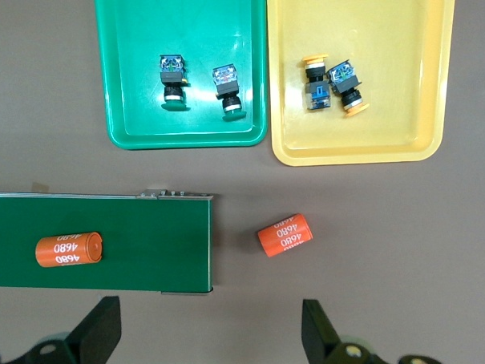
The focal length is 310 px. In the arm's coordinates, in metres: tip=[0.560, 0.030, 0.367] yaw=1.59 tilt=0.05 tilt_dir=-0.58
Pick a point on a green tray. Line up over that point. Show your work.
Green tray: at (215, 34)
Going straight down, the gripper lands at: (232, 193)
Error right in the image ≈ -0.024 m
Error up in the image ≈ 0.256 m
Image right, in the arm's axes = (cos(yaw), sin(yaw)) = (cos(1.59), sin(1.59)) = (-0.019, 1.000)
Image up, in the arm's axes = (-sin(yaw), cos(yaw)) = (-1.000, -0.019)
Move = error right · image right + error up · image up = -0.024 · (-0.019, 1.000) + 0.256 · (-1.000, -0.019) = (-0.256, -0.029) m
Goal = tip + move = (0.560, 0.030) + (-0.256, -0.029) = (0.304, 0.001) m
Length of the move = √((-0.256)² + (-0.029)²) = 0.258 m
Lined up already (within 0.02 m)? 0.258 ≥ 0.02, so no
